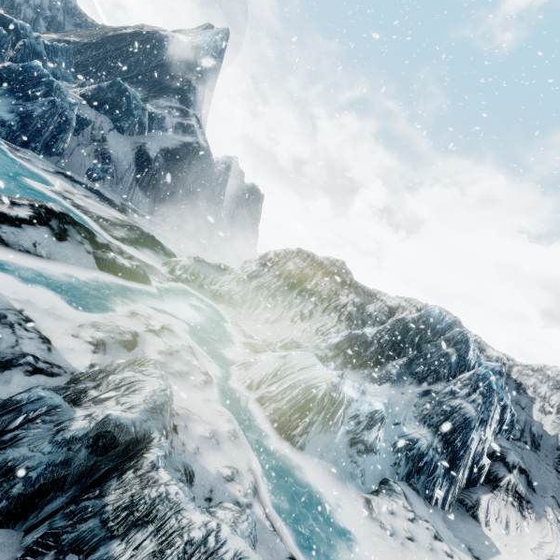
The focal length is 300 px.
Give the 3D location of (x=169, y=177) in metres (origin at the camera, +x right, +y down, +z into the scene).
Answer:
(-11.88, -11.08, 32.44)

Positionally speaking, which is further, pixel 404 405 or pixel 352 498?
pixel 404 405

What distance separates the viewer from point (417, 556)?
4887 millimetres

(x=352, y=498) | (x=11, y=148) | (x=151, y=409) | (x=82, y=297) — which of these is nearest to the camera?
(x=151, y=409)

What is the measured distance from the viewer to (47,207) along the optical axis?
8000 millimetres

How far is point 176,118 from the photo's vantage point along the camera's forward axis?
129 feet

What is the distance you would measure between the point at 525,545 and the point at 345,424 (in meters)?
4.81

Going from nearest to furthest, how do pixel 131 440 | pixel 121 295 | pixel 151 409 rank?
pixel 131 440
pixel 151 409
pixel 121 295

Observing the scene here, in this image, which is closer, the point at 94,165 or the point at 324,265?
the point at 324,265

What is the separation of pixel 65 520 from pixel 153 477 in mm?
540

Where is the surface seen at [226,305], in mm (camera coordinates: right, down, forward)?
(-2416, 1157, 13624)

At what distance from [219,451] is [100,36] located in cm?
5712

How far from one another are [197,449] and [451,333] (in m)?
11.7

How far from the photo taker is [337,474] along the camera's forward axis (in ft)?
19.1

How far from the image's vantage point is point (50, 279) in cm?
674

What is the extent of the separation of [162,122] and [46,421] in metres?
41.3

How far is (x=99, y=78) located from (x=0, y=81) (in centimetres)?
2194

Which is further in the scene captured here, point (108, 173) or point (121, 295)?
point (108, 173)

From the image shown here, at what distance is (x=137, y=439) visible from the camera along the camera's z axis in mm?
2493

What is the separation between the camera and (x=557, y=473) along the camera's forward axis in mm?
9146

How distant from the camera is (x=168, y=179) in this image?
32316 mm

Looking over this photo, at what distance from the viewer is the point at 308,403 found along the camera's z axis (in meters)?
6.36

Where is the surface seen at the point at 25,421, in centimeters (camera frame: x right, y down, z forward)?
(-199, 111, 236)
